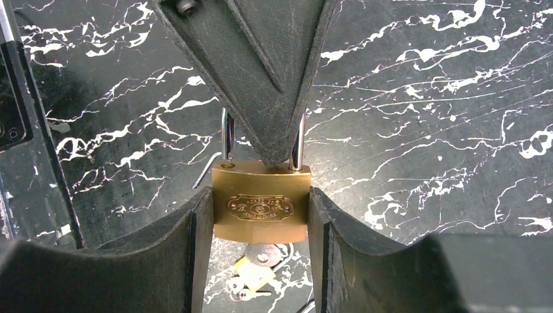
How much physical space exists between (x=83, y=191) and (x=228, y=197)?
278 mm

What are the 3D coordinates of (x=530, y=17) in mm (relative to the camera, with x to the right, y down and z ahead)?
(296, -166, 328)

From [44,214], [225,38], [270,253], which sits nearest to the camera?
[225,38]

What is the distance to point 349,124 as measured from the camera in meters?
0.32

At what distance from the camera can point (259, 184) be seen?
0.13 meters

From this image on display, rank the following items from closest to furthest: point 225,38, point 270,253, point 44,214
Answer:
point 225,38 → point 270,253 → point 44,214

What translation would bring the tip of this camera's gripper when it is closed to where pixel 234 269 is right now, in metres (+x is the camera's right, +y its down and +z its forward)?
(-0.039, 0.104, 0.162)

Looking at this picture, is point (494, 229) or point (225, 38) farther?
point (494, 229)

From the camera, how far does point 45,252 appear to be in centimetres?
3.9

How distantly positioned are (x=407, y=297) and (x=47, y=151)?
0.41 meters

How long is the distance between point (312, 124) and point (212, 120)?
0.377ft

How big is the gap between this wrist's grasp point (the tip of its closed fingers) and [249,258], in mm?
179

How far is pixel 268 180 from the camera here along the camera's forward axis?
0.13 metres

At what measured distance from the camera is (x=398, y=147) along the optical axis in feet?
1.04

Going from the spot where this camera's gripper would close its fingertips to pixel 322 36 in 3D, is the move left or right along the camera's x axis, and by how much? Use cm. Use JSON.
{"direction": "right", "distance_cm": 2.5}

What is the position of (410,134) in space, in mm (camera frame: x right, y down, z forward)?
(151, -29, 320)

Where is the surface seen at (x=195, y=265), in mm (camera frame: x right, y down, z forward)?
(-29, 37, 99)

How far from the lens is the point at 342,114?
1.062 feet

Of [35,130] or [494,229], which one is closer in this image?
[494,229]

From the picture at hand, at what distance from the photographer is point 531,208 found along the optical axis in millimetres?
309

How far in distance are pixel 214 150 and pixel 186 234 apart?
0.24 meters

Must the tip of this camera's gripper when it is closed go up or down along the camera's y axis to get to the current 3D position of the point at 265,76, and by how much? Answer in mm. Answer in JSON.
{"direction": "up", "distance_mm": 51}

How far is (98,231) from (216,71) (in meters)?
0.30

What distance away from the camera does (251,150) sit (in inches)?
12.72

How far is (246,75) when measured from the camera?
0.11m

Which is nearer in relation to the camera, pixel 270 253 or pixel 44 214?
pixel 270 253

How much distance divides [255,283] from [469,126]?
0.30 m
